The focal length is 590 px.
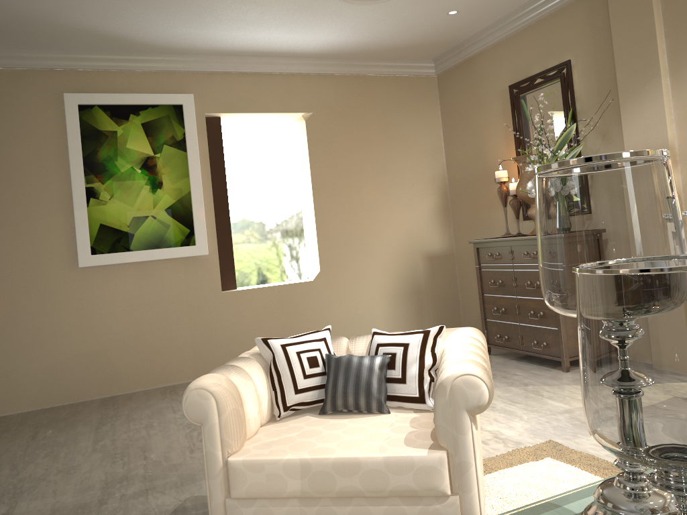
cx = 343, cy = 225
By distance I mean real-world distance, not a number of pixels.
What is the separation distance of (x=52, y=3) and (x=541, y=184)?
318 cm

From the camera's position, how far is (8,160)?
3.89 meters

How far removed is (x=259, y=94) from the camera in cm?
460

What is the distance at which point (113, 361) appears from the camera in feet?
13.3

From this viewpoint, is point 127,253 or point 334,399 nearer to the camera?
point 334,399

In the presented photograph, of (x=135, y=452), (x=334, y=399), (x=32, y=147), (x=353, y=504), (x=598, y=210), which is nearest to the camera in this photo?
(x=598, y=210)

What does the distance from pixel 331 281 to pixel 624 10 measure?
2737 mm

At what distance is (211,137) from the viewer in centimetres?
454

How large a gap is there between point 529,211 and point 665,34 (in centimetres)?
129

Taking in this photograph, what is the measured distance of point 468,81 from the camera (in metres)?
4.83

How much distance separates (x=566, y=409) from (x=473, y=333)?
1165mm

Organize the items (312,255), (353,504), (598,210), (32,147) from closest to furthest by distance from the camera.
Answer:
(598,210) < (353,504) < (32,147) < (312,255)

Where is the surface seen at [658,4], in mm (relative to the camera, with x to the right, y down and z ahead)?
(1699, -1194, 3204)

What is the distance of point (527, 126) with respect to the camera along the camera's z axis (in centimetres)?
424

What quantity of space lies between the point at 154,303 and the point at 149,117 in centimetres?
132

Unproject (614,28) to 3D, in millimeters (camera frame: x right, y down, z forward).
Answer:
(1562, -1138, 3429)

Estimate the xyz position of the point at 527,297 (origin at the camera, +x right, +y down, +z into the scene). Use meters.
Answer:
(1.16, 0.45, 3.73)

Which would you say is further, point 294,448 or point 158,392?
point 158,392

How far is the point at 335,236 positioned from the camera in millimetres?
4769

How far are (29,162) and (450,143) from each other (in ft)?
10.7

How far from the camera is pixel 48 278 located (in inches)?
155

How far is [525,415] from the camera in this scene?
276cm

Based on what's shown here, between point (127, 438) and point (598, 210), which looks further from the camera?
point (127, 438)
